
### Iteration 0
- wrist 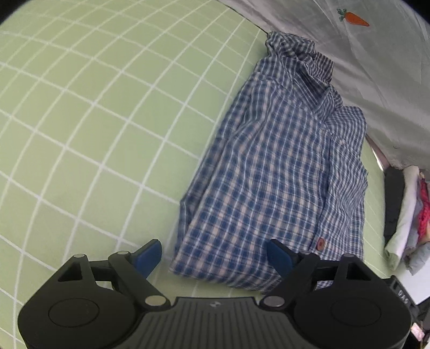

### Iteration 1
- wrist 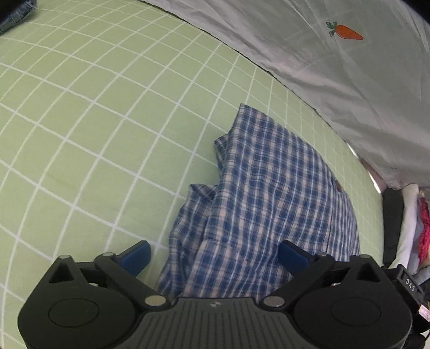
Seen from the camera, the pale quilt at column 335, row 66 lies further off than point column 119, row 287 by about 21 centimeters.
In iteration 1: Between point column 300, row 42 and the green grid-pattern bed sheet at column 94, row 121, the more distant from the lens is point column 300, row 42.
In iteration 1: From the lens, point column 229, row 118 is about 28 centimeters away.
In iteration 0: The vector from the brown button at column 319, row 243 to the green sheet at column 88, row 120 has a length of 26 centimeters.
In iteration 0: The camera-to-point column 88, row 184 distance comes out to 14 centimeters.
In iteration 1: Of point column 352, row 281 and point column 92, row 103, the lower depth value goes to point column 352, row 281.
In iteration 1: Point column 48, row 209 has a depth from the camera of 14 centimeters.
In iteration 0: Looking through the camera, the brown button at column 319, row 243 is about 20 centimeters away.
